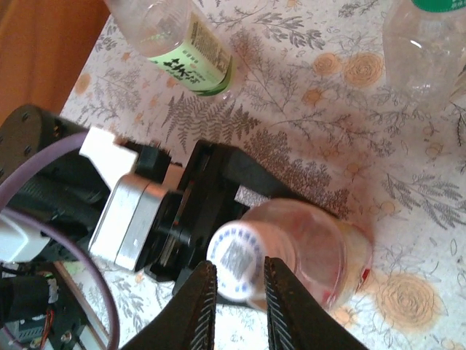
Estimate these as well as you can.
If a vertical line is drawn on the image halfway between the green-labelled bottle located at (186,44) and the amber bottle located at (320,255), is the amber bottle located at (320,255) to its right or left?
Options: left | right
right
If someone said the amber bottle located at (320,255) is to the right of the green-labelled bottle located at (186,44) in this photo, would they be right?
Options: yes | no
yes
